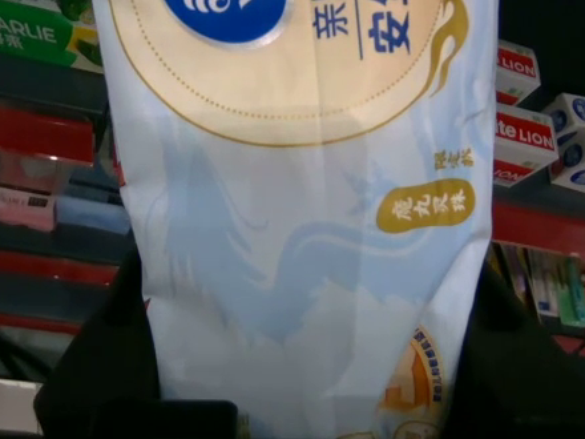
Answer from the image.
Along the camera's viewing axis, the surface at x=540, y=146 is 13.9 in out.
Along the camera's viewing axis, the surface at x=53, y=335 is 42.8 in out.
Seen from the camera, the surface at x=536, y=289 lies further off than the surface at x=505, y=176 by about 20.0 in.
